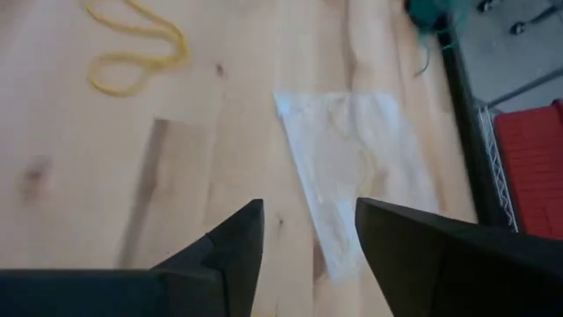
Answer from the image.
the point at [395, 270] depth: 7.2 centimetres
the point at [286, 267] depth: 20.6 centimetres
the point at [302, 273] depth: 21.0 centimetres
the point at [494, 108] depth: 121.3 centimetres
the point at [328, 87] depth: 29.0 centimetres
